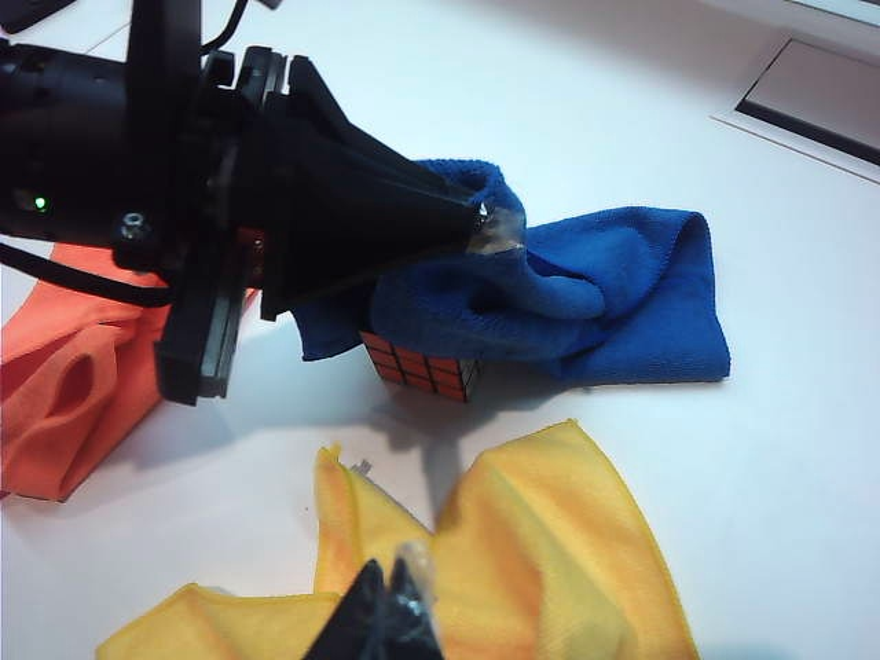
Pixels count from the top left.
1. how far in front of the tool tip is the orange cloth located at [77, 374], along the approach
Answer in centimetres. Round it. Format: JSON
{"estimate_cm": 21}
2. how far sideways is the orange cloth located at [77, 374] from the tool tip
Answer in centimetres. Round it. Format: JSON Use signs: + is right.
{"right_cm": -20}
